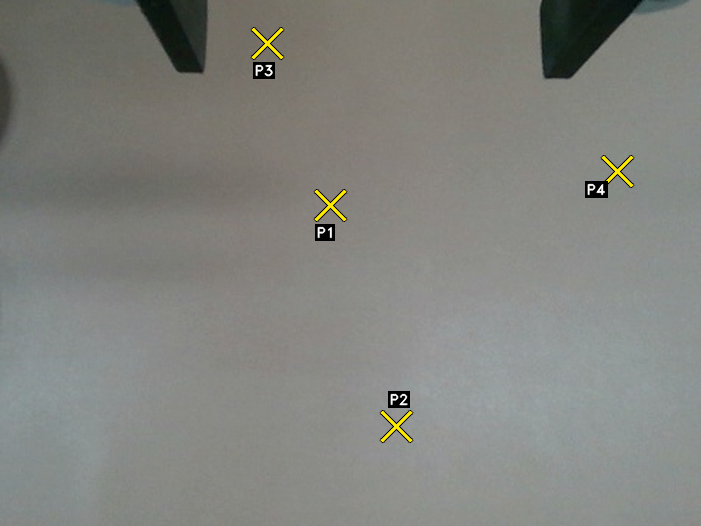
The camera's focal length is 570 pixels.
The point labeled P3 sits 631 millimetres from the camera.
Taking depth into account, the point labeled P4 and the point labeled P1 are 318 millimetres apart.
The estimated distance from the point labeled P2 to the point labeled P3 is 437 millimetres.
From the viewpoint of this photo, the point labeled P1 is 612 millimetres away.
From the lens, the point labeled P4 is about 630 millimetres away.
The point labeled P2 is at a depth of 585 millimetres.
